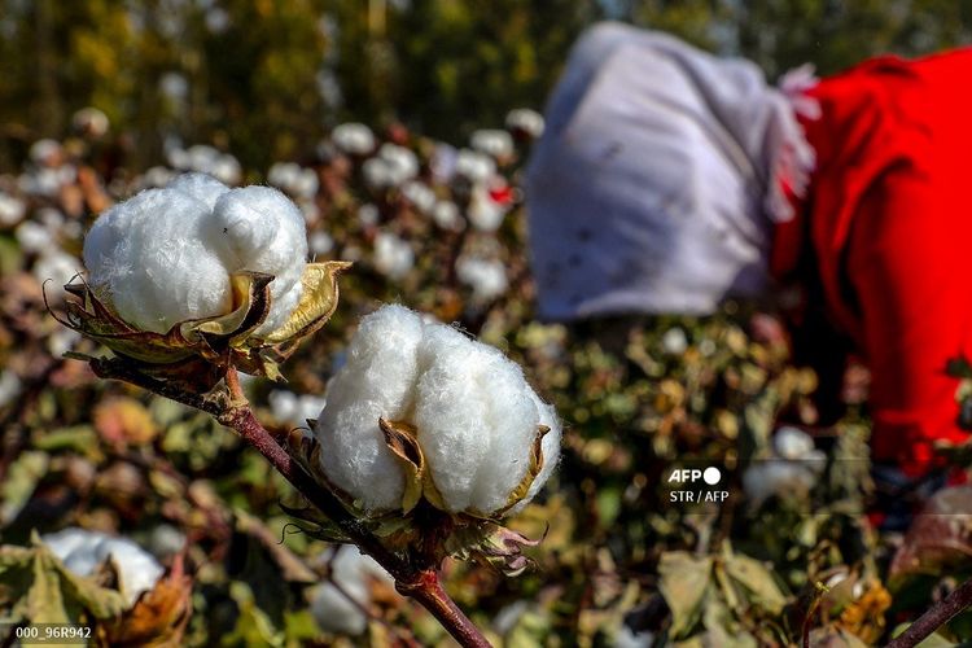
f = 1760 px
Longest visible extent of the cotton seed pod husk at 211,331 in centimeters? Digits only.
7.4
